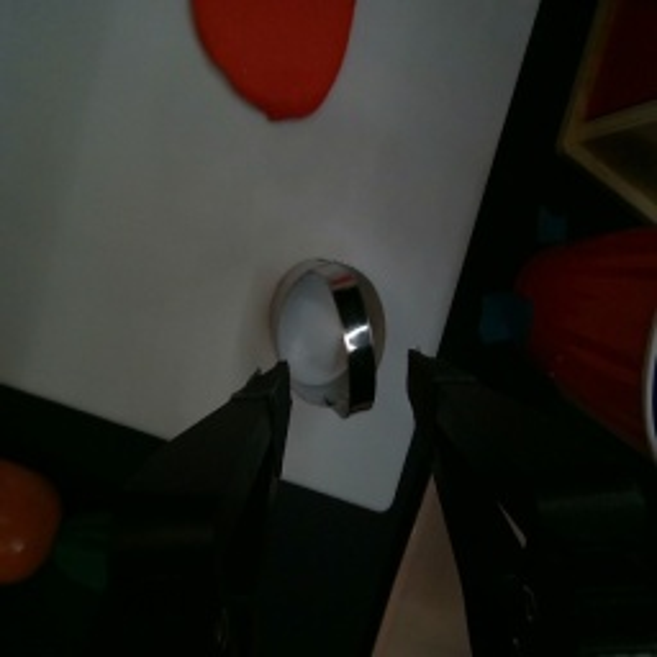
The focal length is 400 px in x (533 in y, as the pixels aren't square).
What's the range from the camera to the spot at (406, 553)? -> 26.5 cm from the camera.
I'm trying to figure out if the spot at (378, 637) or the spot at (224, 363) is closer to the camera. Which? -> The spot at (224, 363) is closest.
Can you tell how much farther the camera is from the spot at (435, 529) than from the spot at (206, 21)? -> Approximately 6.5 cm.
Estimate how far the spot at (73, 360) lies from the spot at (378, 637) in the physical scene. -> It's about 22.7 cm.
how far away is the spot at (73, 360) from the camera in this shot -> Looks like 20.4 cm.
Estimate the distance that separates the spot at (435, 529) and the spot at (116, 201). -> 24.3 cm or so.
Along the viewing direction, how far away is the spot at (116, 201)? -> About 20.4 cm from the camera.
